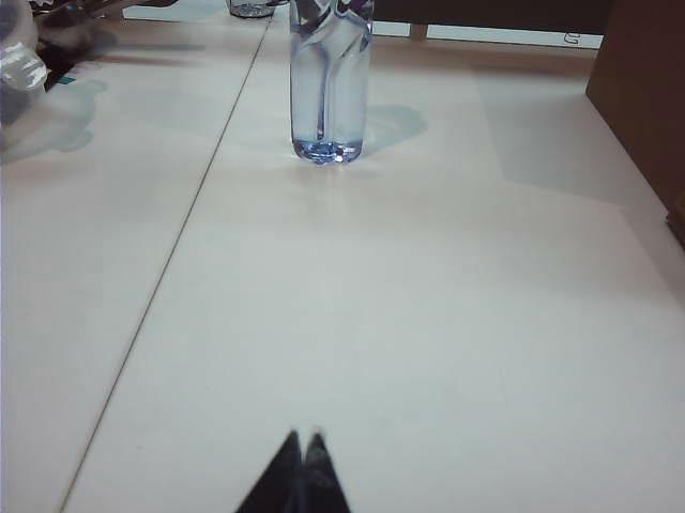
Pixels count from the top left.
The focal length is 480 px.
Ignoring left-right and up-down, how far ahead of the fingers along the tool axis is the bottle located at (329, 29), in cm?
31.3 cm

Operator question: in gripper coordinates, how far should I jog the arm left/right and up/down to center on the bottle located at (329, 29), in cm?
1.0 cm left and 5.4 cm up

